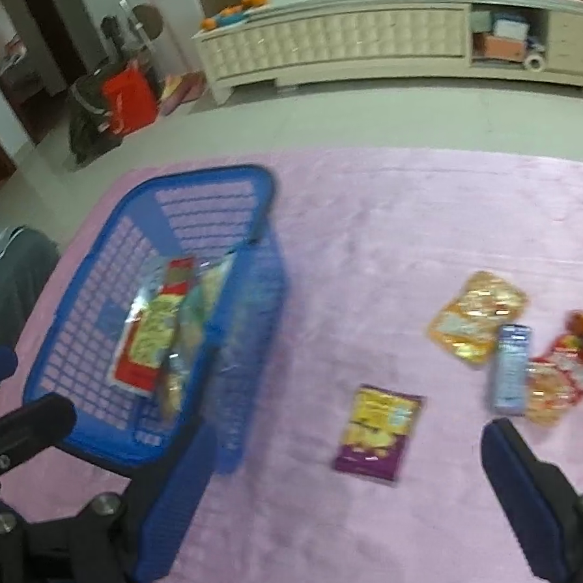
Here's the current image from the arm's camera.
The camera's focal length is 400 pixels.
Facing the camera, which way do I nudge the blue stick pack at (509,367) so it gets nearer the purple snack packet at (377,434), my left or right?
Right.

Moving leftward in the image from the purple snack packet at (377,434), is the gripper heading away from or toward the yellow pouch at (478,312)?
Away from.

